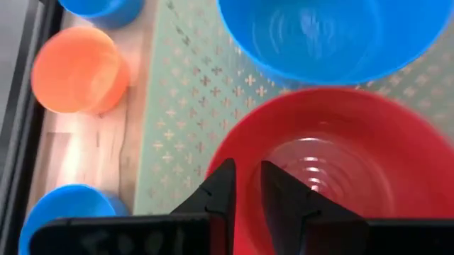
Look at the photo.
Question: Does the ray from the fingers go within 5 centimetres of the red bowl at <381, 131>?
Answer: No.

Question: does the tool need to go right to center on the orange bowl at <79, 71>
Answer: No.

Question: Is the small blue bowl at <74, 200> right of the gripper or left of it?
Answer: Left.

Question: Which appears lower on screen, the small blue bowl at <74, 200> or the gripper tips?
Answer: In the image, the small blue bowl at <74, 200> appears lower than the gripper tips.

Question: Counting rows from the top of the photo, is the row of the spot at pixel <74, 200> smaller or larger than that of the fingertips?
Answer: The row number is larger for the spot at pixel <74, 200>.

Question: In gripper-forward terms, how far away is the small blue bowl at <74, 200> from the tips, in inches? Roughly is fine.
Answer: About 6 inches.

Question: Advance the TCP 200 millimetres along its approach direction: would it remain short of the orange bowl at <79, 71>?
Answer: Yes.

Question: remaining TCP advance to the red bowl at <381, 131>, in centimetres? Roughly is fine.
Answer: About 1 centimetre.

